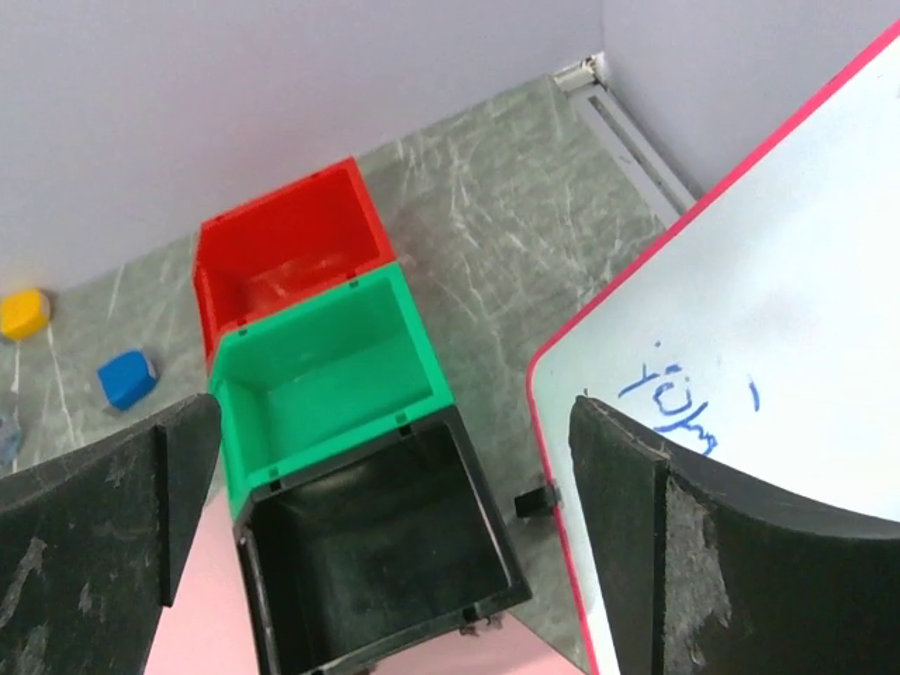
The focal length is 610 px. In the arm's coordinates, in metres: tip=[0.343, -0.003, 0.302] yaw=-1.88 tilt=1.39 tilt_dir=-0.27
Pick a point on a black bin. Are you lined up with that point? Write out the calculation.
Black bin: pixel (377, 558)
Where the gripper would land if lowered vertically: (503, 559)
Offset right in the image ≈ -0.095 m
Offset up in the image ≈ 0.016 m
Image right, in the arm's axes = (cos(yaw), sin(yaw)) = (cos(-1.88), sin(-1.88)) = (-0.304, -0.953)
Image up, in the arm's axes = (-sin(yaw), cos(yaw)) = (0.953, -0.304)
Move = offset right * image right + offset up * image up = -0.095 * (-0.304, -0.953) + 0.016 * (0.953, -0.304) = (0.044, 0.086) m
Goal = tip + move = (0.343, -0.003) + (0.044, 0.086) = (0.387, 0.083) m
Distance to move = sqrt(0.044^2 + 0.086^2) = 0.097 m
Lined up (within 0.02 m)? 0.097 >= 0.02, so no
